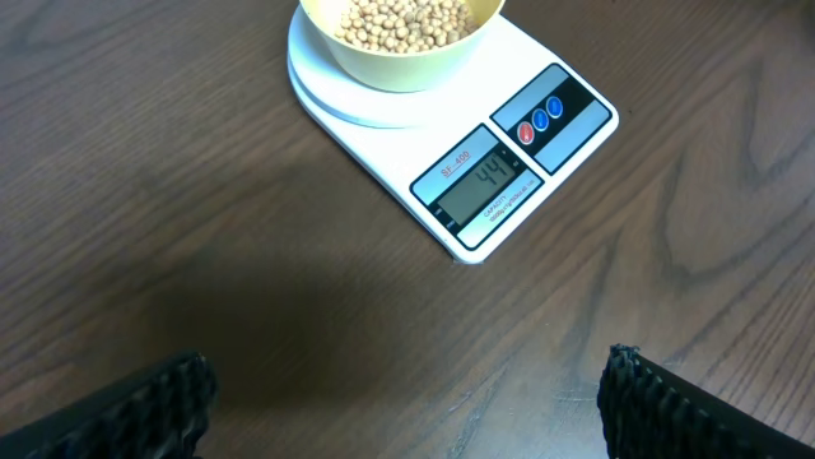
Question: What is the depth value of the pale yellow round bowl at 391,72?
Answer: About 224 mm.

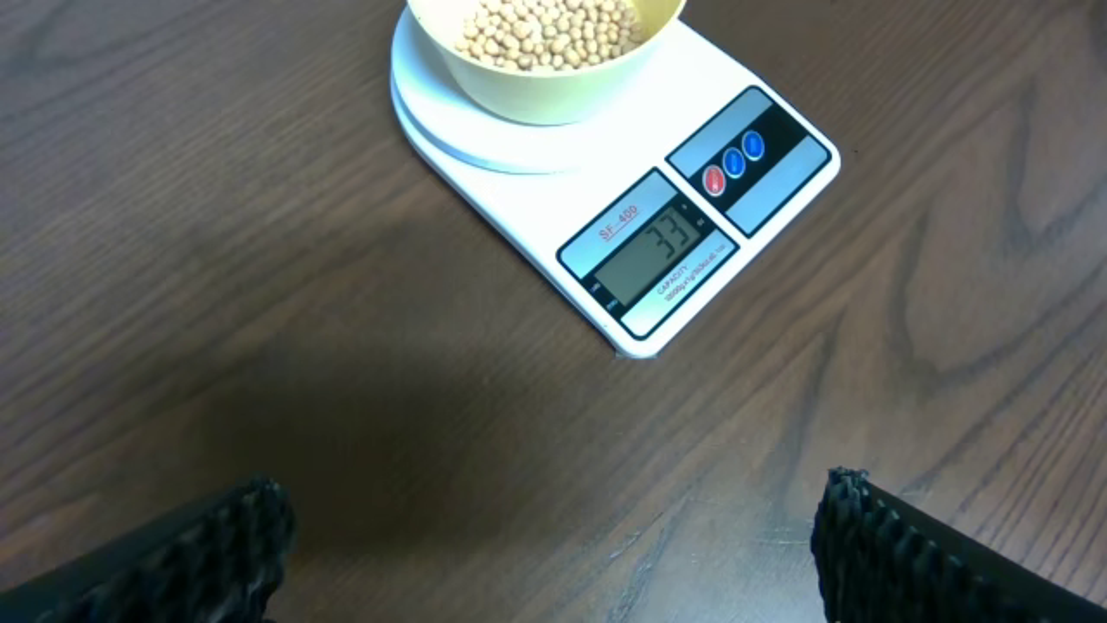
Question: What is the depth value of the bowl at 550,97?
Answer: About 223 mm.

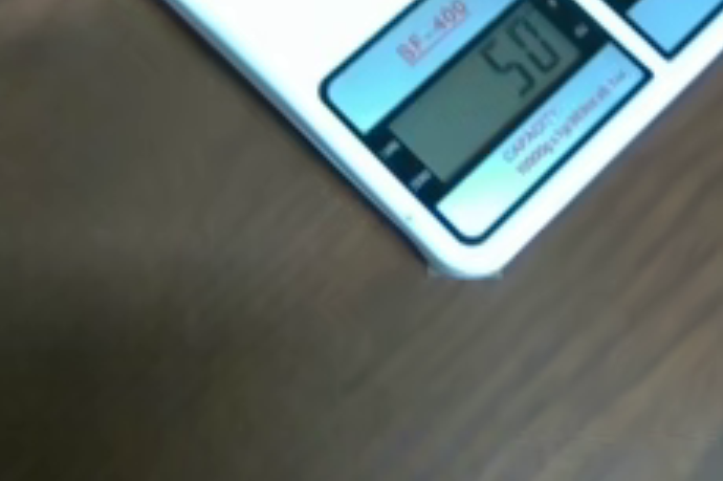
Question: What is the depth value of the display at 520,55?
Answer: About 255 mm.

